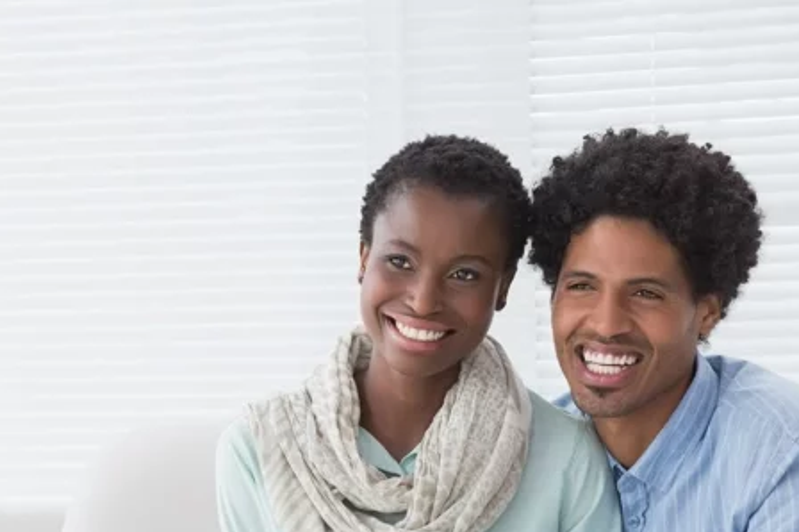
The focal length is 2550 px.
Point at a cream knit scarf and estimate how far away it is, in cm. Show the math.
Position in the image: (362, 491)
Endpoints: (268, 495), (527, 440)
Span in pixels = √((527 − 268)² + (495 − 440)²) = 265 px
Actual span ≈ 25.8 cm
Depth = focal length × actual span / span in pixels = 2550 × 25.8 / 265 = 248.3 cm
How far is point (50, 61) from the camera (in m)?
3.37
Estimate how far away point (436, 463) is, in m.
2.47
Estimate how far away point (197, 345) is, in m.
3.37
